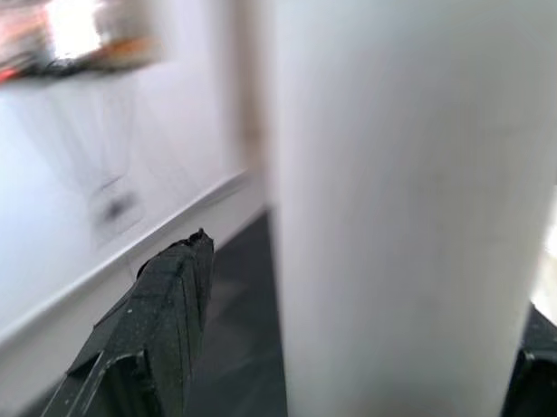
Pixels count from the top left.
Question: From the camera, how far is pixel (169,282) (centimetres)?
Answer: 7

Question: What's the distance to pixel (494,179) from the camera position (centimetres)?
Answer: 4

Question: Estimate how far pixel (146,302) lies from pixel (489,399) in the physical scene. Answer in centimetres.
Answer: 6

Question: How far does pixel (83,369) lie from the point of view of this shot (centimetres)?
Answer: 6

